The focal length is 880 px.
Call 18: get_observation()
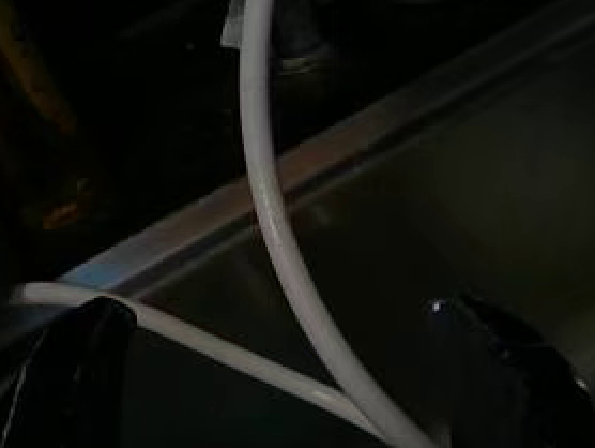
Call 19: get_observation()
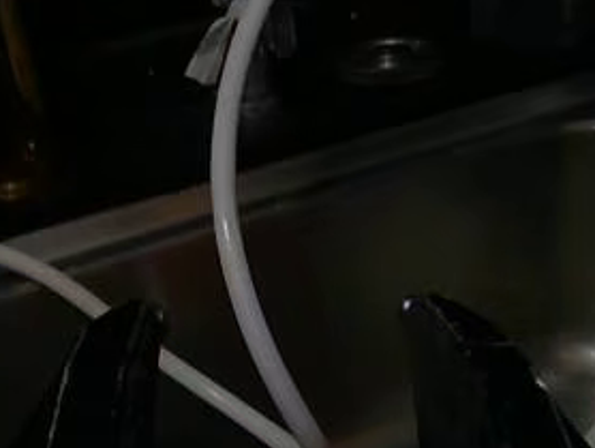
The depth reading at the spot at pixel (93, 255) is 17.9 inches.
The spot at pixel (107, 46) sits 21.2 inches from the camera.
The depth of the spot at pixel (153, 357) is 4.0 inches.
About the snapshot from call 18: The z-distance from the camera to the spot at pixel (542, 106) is 17.9 inches.
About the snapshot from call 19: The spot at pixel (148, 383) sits 3.7 inches from the camera.
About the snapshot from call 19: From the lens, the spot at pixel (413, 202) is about 20.7 inches away.
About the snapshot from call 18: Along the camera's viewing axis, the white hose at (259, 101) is 12.1 inches out.
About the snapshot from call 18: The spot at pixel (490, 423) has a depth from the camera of 3.5 inches.
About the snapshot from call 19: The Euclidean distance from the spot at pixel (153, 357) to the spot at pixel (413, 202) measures 17.1 inches.
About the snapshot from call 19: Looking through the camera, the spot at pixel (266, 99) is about 21.0 inches away.
